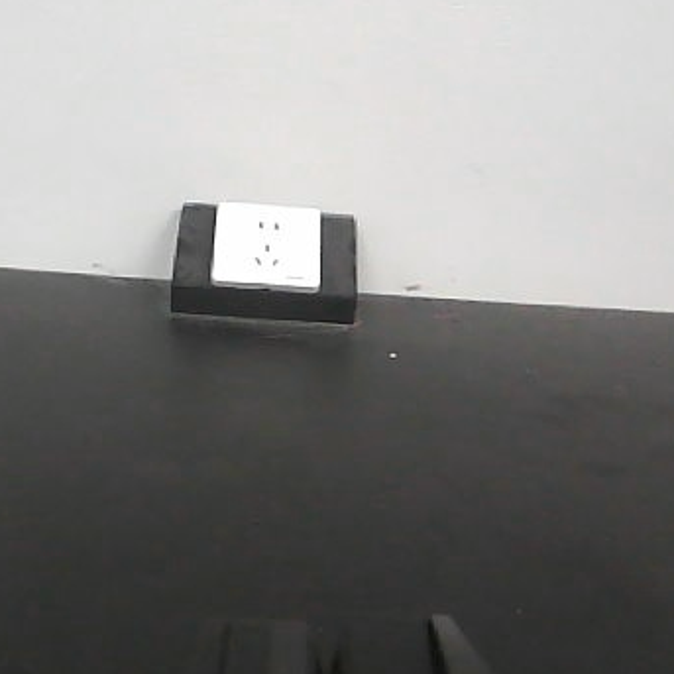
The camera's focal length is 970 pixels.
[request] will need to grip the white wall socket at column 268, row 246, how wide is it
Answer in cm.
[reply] Somewhere near 8.6 centimeters.
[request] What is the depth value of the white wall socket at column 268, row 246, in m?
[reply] The depth is 0.787 meters.
